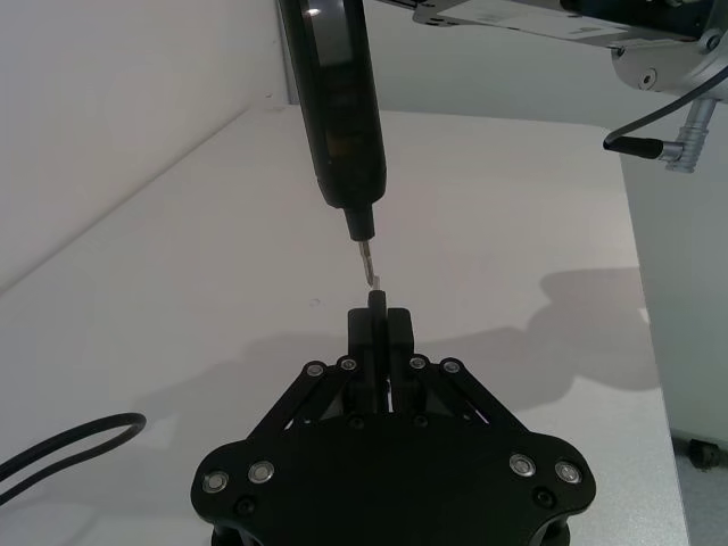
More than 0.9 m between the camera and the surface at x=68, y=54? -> no
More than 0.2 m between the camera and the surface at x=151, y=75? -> yes
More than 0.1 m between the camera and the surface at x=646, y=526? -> yes
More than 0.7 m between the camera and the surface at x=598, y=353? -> no
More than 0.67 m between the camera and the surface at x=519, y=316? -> no
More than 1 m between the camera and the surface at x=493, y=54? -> no
